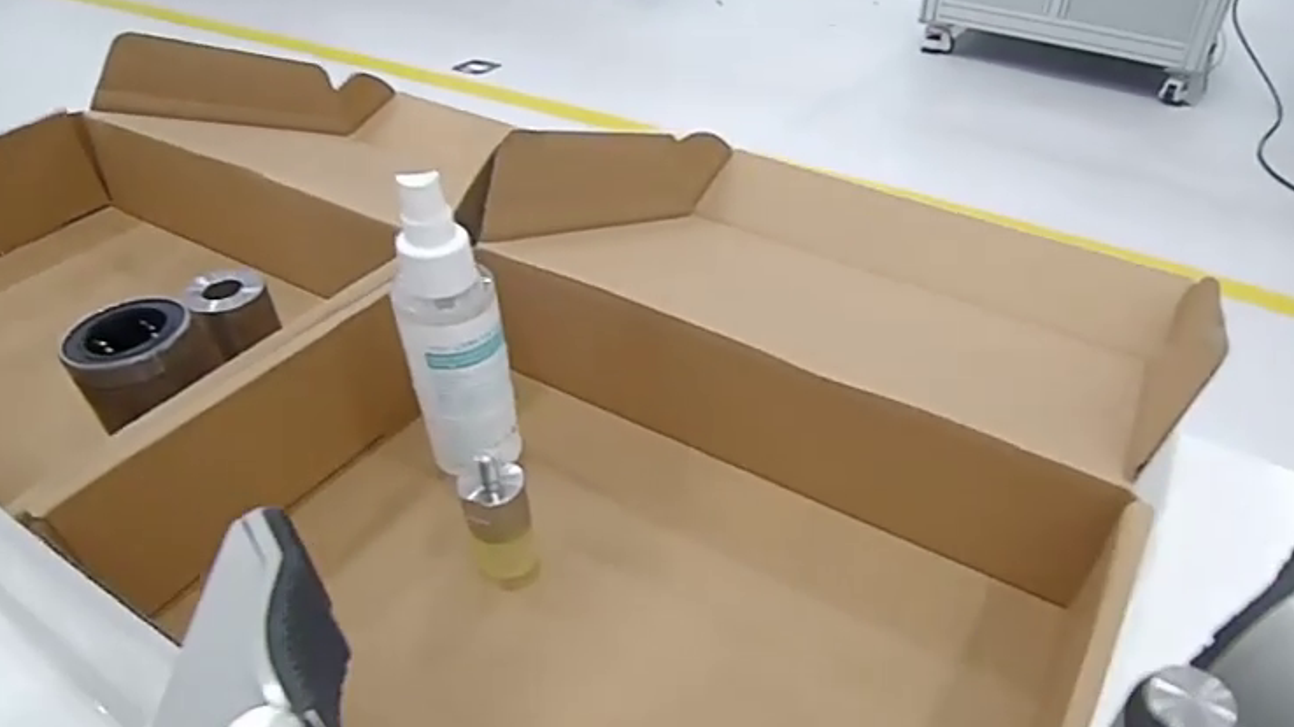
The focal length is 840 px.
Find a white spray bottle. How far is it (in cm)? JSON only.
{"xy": [449, 335], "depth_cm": 32.8}
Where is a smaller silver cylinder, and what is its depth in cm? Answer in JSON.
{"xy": [228, 309], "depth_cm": 39.2}
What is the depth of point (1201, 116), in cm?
267.7
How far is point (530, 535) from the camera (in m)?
0.34
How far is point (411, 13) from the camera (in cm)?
305.3
